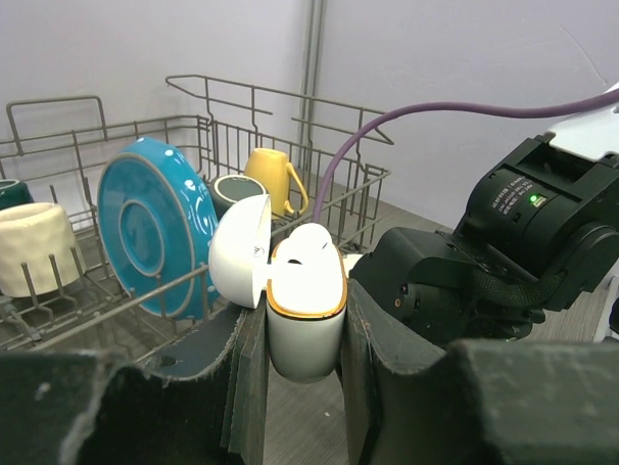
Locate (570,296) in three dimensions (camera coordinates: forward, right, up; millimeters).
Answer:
(227, 150, -37)

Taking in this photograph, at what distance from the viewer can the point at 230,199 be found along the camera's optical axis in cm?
52.4

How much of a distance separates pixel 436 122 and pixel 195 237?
62.2 centimetres

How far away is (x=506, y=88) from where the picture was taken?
2.324 feet

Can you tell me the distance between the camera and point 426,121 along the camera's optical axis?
0.822 m

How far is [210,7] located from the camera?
737 mm

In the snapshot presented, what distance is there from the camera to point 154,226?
387mm

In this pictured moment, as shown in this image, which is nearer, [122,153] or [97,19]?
[122,153]

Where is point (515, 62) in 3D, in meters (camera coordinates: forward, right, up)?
(0.688, 0.357, 0.294)

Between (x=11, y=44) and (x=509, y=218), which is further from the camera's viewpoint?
(x=11, y=44)

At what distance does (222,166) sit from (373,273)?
62.6cm

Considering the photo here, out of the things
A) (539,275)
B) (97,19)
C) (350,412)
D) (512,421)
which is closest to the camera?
(512,421)

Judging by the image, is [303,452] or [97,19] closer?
[303,452]

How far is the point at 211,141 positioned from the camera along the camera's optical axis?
0.823 meters

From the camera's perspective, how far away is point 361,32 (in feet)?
2.820

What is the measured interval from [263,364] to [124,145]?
70.5cm

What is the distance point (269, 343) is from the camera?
4.54 inches

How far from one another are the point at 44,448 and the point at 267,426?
0.395m

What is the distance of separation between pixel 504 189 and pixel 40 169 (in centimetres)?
65.7

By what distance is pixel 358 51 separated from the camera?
87.9 cm

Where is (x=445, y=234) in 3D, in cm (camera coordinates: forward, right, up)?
(26.4, 9.0, -0.1)

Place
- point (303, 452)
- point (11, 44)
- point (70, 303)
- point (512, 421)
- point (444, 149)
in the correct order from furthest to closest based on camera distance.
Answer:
point (444, 149) > point (11, 44) > point (70, 303) > point (303, 452) > point (512, 421)

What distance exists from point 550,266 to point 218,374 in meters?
0.215
